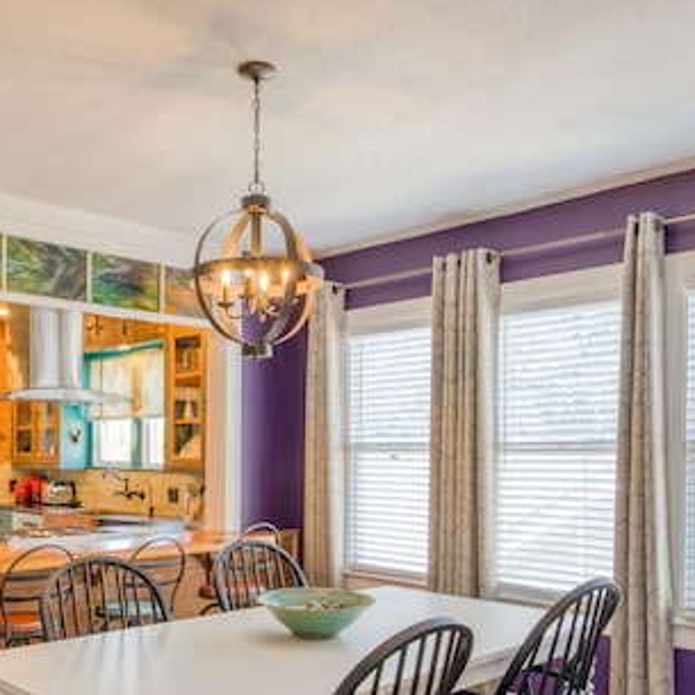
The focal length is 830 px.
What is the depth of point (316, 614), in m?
2.59
